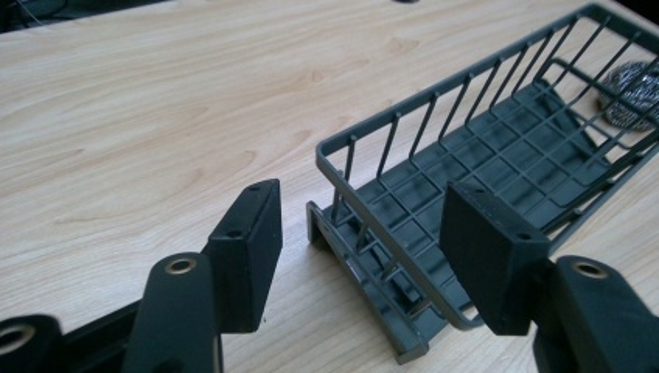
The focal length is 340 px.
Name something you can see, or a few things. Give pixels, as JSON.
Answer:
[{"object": "basket", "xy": [504, 146]}, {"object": "steel wool ball", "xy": [630, 94]}]

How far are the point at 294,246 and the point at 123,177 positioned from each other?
13.8 cm

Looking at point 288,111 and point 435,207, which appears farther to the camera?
point 288,111

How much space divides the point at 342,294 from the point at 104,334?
166 millimetres

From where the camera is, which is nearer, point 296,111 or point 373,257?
point 373,257

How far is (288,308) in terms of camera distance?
0.207m

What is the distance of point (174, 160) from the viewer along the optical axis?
0.260 metres

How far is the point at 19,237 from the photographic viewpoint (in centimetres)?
21.9

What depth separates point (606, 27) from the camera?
22.1 cm

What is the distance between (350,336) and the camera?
202mm

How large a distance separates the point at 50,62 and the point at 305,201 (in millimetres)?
273

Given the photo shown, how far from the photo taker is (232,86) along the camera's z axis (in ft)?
1.005

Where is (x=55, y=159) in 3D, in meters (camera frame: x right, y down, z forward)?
(-0.207, -0.021, 0.252)

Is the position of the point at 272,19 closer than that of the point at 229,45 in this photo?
No

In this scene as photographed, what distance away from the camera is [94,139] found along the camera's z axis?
0.265m

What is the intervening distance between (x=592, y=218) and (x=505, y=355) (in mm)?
134

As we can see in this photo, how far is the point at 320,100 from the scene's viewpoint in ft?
0.998

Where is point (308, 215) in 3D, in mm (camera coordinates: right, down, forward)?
(-12, 17, 199)
